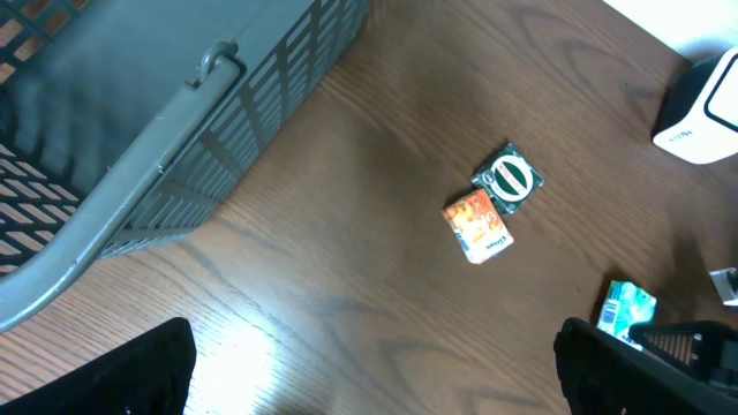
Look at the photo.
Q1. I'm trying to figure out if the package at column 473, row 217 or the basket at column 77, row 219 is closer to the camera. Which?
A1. basket

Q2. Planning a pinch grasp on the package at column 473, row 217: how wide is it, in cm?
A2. 5.4

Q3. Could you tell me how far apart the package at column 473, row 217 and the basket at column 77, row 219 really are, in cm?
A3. 36.1

